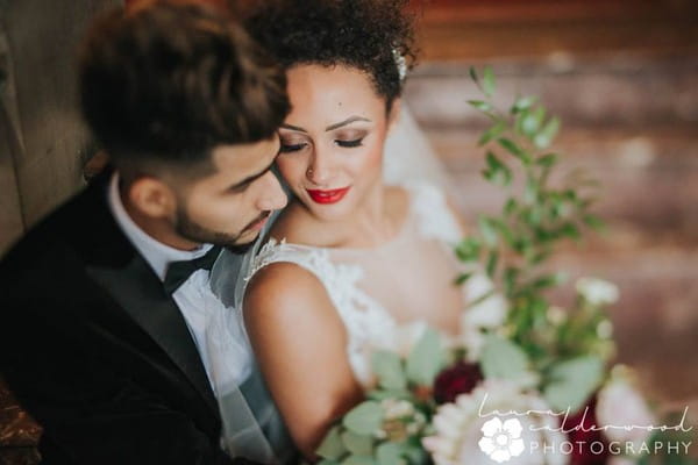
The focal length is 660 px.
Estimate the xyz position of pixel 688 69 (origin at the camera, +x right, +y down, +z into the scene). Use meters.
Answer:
(1.23, -0.59, 2.40)

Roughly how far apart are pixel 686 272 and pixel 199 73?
213 centimetres

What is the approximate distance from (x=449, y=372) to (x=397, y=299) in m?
0.32

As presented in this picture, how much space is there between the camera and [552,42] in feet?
8.12

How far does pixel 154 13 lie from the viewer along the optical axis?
2.15ft

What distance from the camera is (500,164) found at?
3.72ft

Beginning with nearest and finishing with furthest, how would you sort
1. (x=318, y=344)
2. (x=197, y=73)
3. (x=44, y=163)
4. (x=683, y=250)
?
(x=197, y=73) → (x=44, y=163) → (x=318, y=344) → (x=683, y=250)

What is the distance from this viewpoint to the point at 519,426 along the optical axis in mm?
869

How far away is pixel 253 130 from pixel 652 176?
2052 mm

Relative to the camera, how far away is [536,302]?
1150mm

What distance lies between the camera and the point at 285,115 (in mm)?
768

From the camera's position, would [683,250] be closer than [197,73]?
No

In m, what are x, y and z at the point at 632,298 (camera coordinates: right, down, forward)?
(0.98, 0.23, 2.30)

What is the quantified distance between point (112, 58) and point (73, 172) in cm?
36

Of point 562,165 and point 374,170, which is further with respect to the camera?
point 562,165

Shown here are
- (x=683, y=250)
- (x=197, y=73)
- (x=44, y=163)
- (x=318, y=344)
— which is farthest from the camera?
(x=683, y=250)

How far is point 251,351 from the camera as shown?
1.01 m

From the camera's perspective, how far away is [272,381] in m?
1.02

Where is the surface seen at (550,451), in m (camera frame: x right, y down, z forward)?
(0.26, 0.28, 0.85)

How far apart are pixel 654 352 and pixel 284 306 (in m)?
1.70

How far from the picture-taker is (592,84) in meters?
2.39

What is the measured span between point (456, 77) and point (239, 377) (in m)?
1.64

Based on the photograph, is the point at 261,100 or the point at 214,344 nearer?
the point at 261,100
